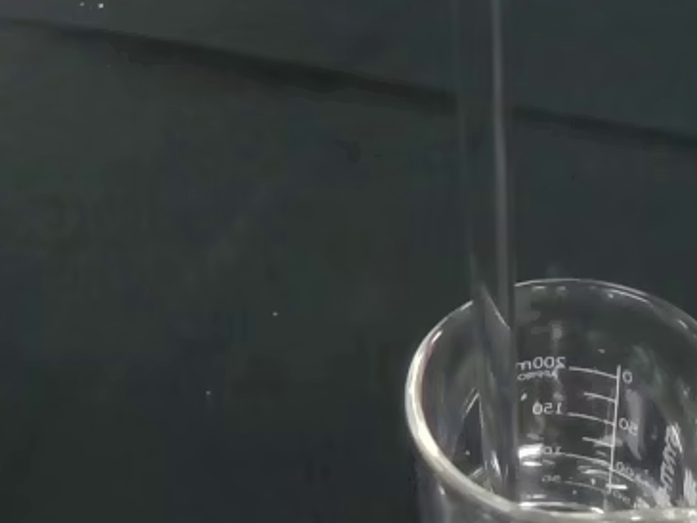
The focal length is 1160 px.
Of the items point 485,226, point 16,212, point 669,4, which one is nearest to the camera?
point 485,226

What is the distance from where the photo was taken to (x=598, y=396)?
0.912 ft

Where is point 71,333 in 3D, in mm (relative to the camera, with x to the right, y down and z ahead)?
(-98, 25, 407)

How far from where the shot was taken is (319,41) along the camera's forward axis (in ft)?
1.75

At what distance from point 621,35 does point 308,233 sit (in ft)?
0.58

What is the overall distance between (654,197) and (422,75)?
121 millimetres

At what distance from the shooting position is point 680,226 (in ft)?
1.37

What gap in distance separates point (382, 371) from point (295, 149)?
0.421 ft

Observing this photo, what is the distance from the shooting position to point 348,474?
0.35m

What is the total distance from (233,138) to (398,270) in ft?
0.36

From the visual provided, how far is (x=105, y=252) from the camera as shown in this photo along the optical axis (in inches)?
17.19

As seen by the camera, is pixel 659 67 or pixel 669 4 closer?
pixel 659 67

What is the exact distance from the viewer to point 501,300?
0.862 ft

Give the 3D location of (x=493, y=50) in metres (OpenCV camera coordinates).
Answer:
(0.062, -0.090, 0.503)

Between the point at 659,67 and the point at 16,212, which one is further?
the point at 659,67

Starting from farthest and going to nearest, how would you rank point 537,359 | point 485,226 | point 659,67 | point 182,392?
point 659,67 > point 485,226 > point 182,392 > point 537,359

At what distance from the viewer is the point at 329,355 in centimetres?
38.7

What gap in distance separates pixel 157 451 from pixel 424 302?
105 mm

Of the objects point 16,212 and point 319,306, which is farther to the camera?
point 16,212

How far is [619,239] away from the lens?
0.42 meters

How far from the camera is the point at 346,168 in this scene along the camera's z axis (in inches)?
18.16

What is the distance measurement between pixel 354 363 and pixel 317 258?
54 millimetres

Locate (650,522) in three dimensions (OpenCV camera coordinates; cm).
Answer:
(5.6, 4.9, 22.1)
